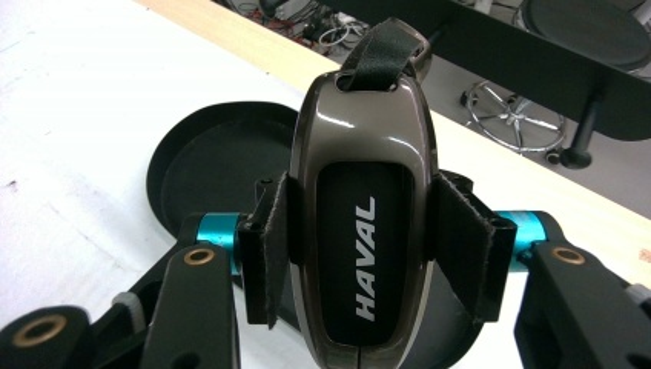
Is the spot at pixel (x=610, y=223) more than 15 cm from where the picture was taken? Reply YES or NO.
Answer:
YES
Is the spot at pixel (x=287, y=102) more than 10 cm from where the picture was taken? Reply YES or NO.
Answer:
YES
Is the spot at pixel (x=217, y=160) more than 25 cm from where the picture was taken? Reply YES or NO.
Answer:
YES
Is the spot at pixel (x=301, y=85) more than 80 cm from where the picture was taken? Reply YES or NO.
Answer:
NO
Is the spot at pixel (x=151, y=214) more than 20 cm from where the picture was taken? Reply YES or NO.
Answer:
YES
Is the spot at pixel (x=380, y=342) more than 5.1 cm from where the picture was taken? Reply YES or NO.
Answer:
YES
